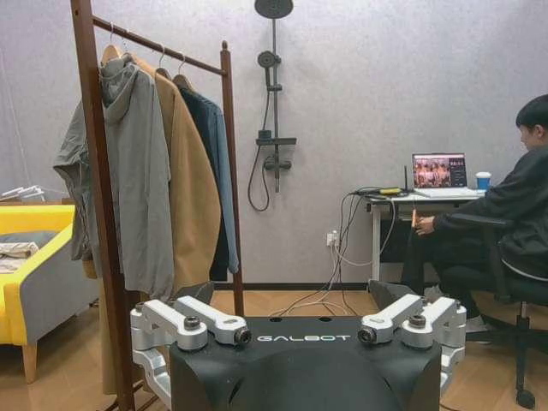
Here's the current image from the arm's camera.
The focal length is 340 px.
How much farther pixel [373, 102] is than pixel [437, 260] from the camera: 0.55 meters.
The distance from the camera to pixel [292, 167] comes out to 2.40 meters.
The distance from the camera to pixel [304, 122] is 2.35 meters.
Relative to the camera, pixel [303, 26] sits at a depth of 2.26 meters.
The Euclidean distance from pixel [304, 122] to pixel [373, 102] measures 0.49 meters.
